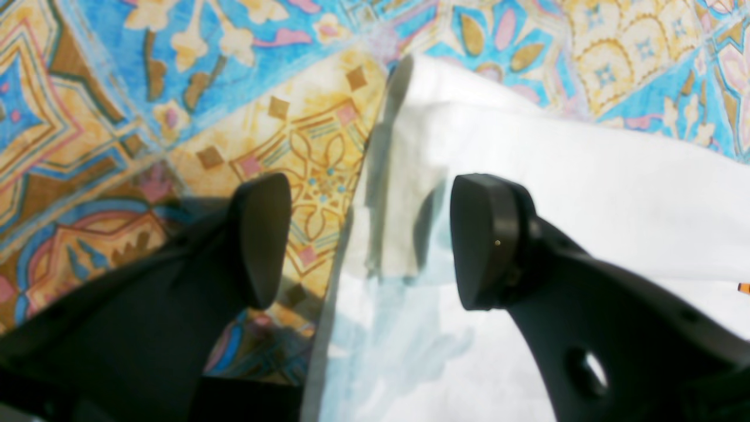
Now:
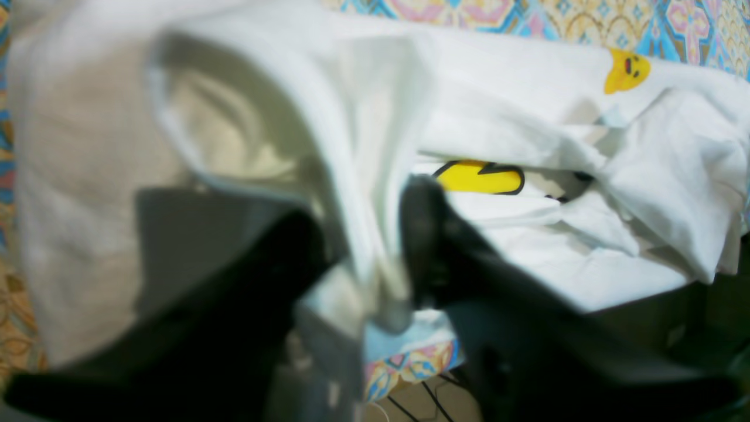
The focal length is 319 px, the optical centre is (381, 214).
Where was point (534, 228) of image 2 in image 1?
out of view
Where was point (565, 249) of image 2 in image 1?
out of view
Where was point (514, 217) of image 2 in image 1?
out of view
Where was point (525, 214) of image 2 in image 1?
out of view
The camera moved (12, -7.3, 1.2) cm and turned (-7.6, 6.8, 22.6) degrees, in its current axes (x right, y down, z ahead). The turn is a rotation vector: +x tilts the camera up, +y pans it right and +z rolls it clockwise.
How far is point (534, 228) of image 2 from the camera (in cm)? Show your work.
Same point in image 1: out of view, so can't triangulate
Depth by eye ≈ 18.8 cm
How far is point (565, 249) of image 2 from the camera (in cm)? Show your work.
Same point in image 1: out of view, so can't triangulate
Depth by eye ≈ 19.6 cm
